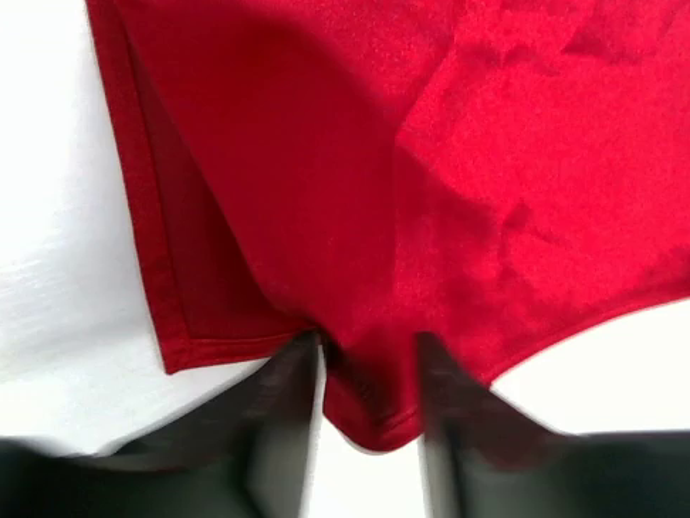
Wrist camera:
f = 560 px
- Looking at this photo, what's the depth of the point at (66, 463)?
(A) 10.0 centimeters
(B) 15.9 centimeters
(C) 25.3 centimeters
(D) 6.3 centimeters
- (D) 6.3 centimeters
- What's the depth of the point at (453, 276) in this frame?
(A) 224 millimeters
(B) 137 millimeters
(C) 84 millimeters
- (A) 224 millimeters
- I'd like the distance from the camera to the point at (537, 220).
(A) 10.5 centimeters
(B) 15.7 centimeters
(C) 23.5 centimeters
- (C) 23.5 centimeters
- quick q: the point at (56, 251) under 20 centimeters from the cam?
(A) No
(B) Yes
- (B) Yes
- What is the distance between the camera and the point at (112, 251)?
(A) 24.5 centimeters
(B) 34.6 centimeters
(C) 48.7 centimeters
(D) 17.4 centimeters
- (D) 17.4 centimeters
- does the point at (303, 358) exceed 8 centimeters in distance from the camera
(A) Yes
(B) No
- (A) Yes
